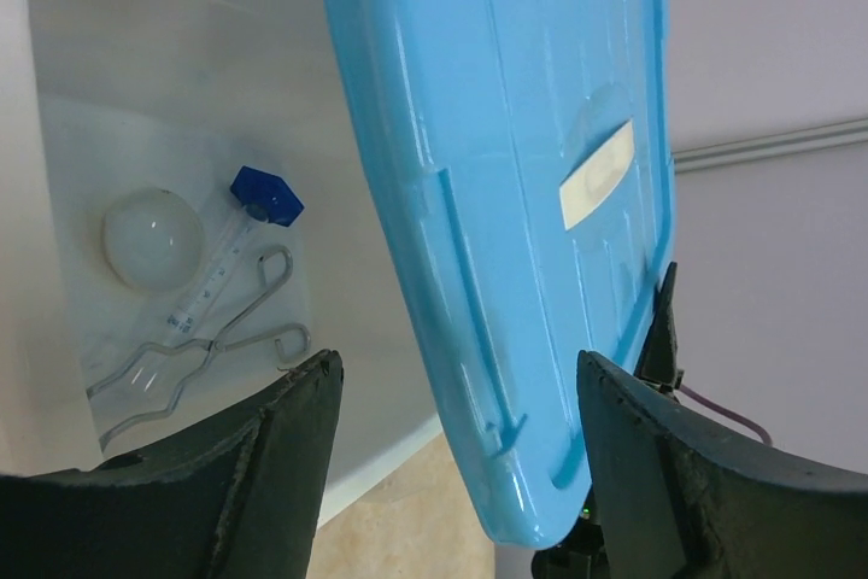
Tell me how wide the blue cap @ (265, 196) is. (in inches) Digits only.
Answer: 2.1
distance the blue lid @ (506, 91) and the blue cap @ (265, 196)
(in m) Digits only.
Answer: 0.282
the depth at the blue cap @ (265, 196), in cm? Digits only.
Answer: 40.3
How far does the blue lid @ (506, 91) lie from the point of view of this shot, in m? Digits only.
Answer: 0.174
